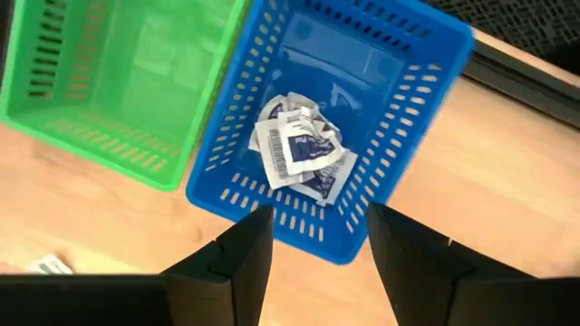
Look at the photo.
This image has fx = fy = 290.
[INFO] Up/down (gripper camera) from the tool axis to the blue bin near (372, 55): Up
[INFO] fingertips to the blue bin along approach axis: 12.1 cm
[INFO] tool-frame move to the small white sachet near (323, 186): Right 1.4 cm, down 3.9 cm, forward 10.9 cm
